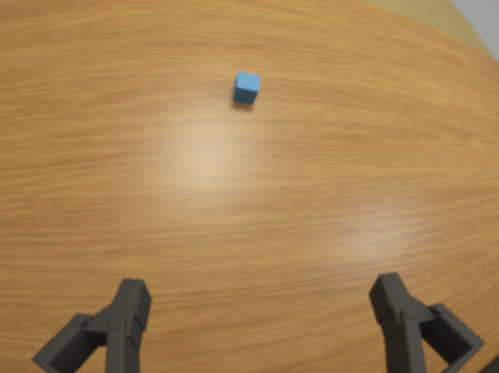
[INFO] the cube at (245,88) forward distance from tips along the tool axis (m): 0.277
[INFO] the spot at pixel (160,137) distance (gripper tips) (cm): 24.9
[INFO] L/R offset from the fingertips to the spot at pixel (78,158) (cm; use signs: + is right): -18.7
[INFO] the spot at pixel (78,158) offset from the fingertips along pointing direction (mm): 184
